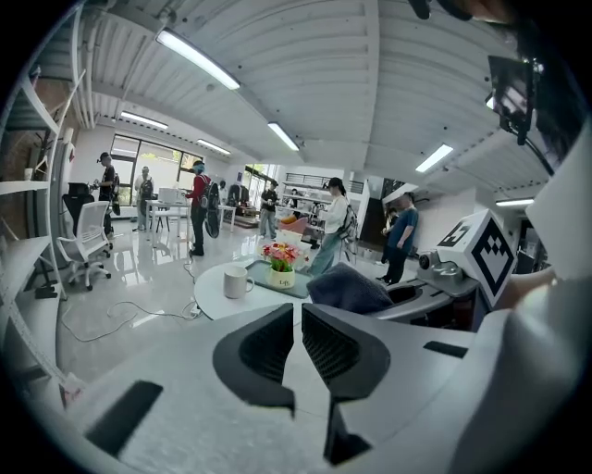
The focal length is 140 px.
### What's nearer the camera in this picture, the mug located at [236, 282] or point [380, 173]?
The mug located at [236, 282].

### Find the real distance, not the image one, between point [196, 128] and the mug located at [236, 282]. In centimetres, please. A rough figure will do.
Approx. 403 centimetres.

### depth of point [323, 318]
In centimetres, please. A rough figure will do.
Approx. 8 centimetres.

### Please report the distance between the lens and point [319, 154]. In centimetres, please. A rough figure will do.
Approx. 351 centimetres.

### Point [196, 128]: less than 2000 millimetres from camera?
No.

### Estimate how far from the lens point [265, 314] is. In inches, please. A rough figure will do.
Approx. 3 inches.

